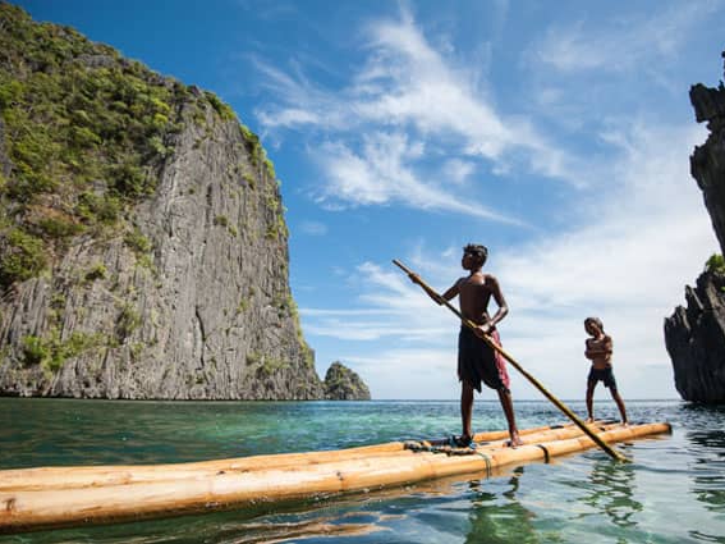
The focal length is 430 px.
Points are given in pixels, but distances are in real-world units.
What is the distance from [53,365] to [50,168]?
1902 centimetres

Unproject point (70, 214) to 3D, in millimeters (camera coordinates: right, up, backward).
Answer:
(-26727, 5282, -40646)

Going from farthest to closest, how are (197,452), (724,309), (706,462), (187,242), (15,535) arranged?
(187,242)
(724,309)
(197,452)
(706,462)
(15,535)

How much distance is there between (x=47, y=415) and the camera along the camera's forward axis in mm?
15306

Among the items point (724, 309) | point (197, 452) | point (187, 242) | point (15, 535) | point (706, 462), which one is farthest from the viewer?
point (187, 242)

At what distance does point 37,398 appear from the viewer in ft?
99.4

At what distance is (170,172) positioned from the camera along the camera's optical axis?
4868 cm

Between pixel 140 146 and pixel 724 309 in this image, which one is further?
pixel 140 146

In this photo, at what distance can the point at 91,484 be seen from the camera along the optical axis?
3.32 meters

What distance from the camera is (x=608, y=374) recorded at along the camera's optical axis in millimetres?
10037

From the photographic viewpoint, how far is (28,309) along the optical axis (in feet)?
113

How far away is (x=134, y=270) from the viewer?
4187 cm

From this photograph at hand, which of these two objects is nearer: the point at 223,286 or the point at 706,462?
the point at 706,462

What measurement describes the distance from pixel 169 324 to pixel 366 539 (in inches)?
1764

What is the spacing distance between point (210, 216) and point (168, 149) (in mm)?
8667

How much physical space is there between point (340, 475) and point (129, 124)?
5561 centimetres

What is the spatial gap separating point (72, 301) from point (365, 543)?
41666 mm

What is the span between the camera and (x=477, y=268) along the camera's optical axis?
6352mm

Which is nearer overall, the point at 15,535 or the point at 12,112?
the point at 15,535

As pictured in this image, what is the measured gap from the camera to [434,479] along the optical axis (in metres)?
4.75

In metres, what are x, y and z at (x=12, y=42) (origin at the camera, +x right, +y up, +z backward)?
(-37.09, 24.28, -47.18)

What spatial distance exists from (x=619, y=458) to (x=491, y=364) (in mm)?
2274

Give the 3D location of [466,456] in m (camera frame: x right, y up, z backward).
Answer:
(1.26, -2.23, -5.15)
